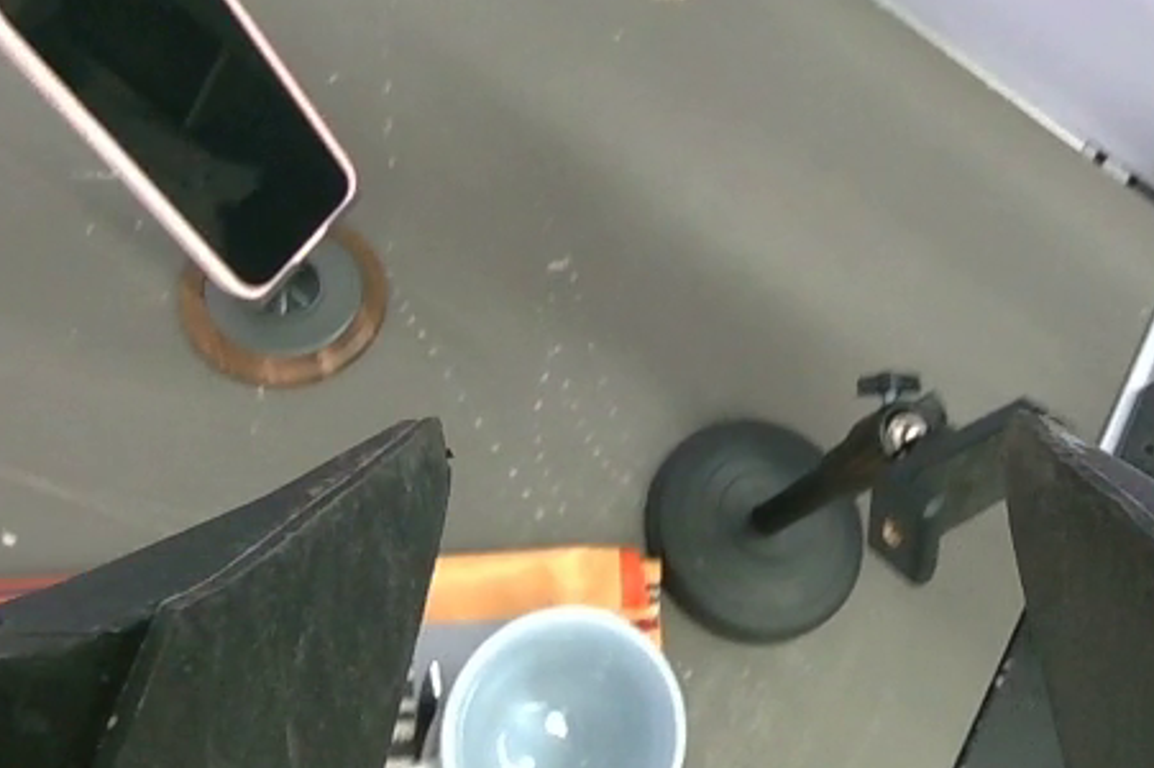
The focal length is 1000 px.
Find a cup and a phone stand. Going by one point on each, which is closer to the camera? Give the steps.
Cup: at (556, 761), depth ≈ 41.0 cm
Phone stand: at (287, 339), depth ≈ 47.0 cm
Comparison: 41.0 < 47.0
Closer: cup
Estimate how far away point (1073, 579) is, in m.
0.12
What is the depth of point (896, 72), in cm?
68.6
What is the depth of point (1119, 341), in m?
0.64
